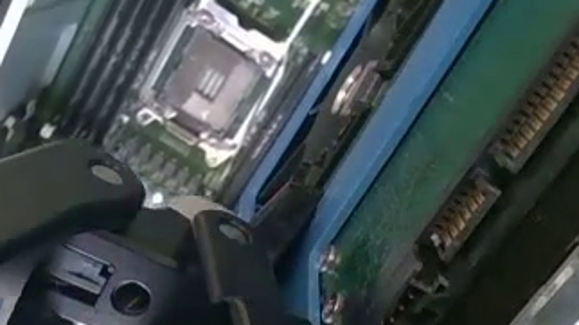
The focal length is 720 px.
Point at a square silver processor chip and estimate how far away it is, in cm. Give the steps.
Position in the image: (209, 88)
Opposite edges: (186, 128), (231, 46)
Size in pixels = sqrt((231 - 186)^2 + (128 - 46)^2) = 94 px
Actual size ≈ 6.7 cm
Distance from the camera = focal length * actual size / size in pixels = 720 * 6.7 / 94 = 51.3 cm
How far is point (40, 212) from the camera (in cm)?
9.5
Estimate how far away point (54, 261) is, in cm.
10.2
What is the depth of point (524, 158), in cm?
10.3
